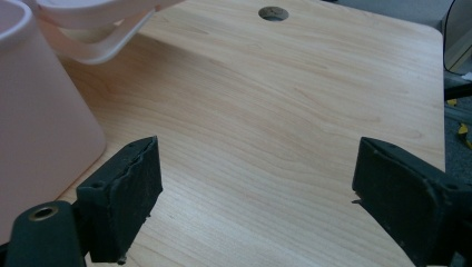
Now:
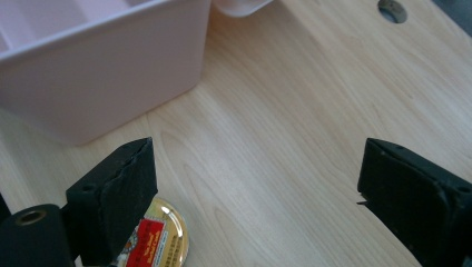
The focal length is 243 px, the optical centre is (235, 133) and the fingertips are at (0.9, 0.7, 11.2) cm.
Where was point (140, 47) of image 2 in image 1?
out of view
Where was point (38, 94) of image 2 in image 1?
out of view
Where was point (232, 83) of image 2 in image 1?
[145, 131]
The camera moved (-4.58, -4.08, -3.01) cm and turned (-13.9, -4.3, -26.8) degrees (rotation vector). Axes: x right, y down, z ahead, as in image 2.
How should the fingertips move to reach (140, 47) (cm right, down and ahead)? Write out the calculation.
Match in image 1: out of view, so can't triangulate
Depth ≈ 15.1 cm
Right of the camera = (x - centre x) · depth / focal length = (140 - 235) · 15.1 / 243 = -5.9 cm
Down from the camera = (y - centre y) · depth / focal length = (47 - 133) · 15.1 / 243 = -5.3 cm
Offset = (right, down, depth) - fingertips = (-5.9, -5.3, 15.1) - (0.9, 0.7, 11.2) = (-6.8, -6.0, 3.9) cm
Is that point where the fingertips would close? no
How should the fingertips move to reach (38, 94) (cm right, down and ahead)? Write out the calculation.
Match in image 1: out of view, so can't triangulate
Depth ≈ 13.5 cm
Right of the camera ≈ -11.1 cm
Down from the camera ≈ -2.2 cm
Offset = (right, down, depth) - fingertips = (-11.1, -2.2, 13.5) - (0.9, 0.7, 11.2) = (-12.0, -2.9, 2.3) cm
Is that point where the fingertips would close? no
